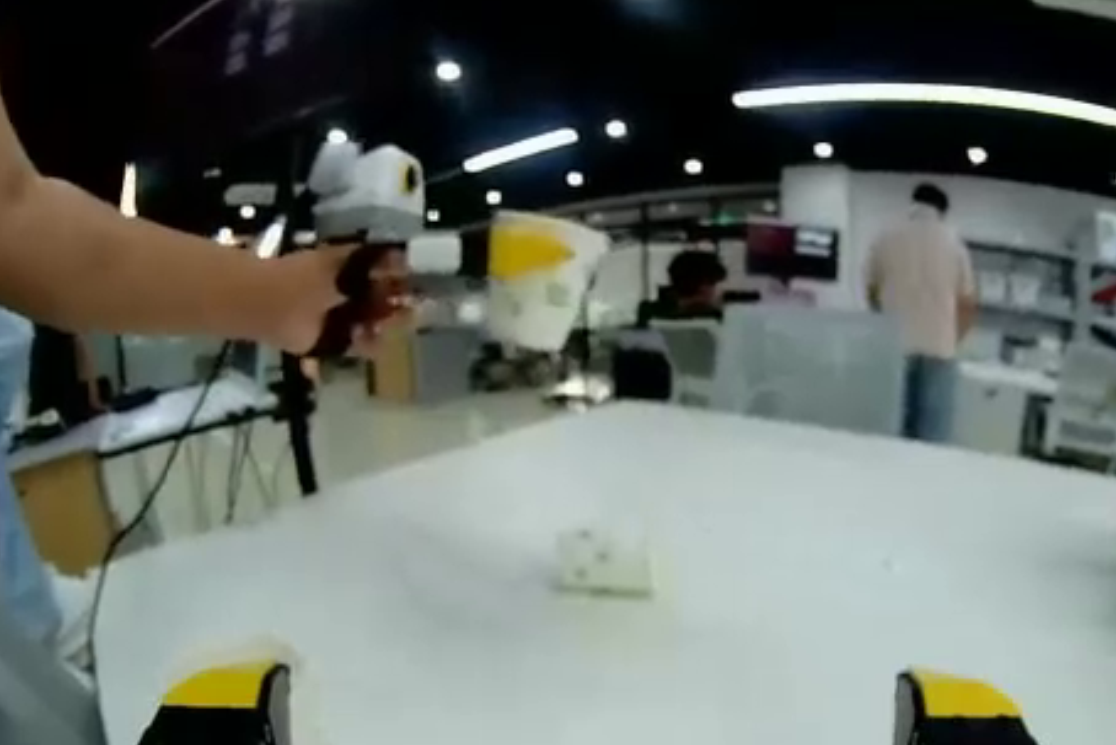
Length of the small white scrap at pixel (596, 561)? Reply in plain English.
I'd guess 0.079 metres.
